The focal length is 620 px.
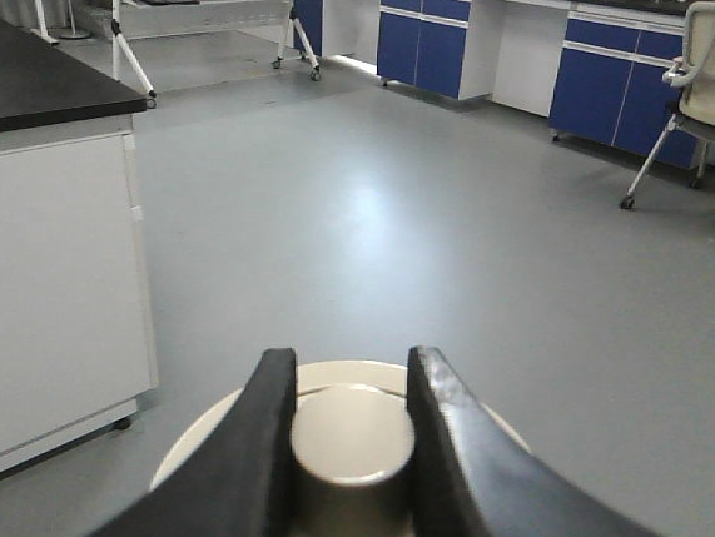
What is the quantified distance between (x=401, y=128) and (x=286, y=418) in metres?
3.626

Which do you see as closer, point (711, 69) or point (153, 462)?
point (153, 462)

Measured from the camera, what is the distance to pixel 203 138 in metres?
3.313

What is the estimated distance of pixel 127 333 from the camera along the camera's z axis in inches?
53.86

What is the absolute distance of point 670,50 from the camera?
2.851 metres

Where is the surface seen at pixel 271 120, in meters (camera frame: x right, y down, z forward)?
(-0.516, -0.883, 3.638)

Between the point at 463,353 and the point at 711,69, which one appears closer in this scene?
the point at 463,353

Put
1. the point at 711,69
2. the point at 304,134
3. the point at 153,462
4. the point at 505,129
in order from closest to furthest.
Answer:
the point at 153,462 → the point at 711,69 → the point at 304,134 → the point at 505,129

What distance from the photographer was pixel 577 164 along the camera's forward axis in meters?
3.205

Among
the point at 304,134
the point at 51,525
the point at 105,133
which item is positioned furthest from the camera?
the point at 304,134

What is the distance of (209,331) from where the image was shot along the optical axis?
1.820m

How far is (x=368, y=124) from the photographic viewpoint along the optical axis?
3.652 meters

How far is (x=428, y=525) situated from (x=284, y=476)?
0.021 meters

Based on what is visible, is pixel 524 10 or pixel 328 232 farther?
pixel 524 10

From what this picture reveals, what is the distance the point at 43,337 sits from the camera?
124.2 centimetres

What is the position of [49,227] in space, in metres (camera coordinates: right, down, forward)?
(-0.575, -0.078, 1.148)

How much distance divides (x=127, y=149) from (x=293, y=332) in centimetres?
81.9

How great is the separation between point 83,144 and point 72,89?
0.441 feet

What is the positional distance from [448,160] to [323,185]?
2.433 ft

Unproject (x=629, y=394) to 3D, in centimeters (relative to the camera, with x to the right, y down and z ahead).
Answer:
(71.6, 33.3, 167.2)

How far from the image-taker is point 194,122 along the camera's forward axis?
3.557m

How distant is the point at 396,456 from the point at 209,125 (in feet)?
11.852

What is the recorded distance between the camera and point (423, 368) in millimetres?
109
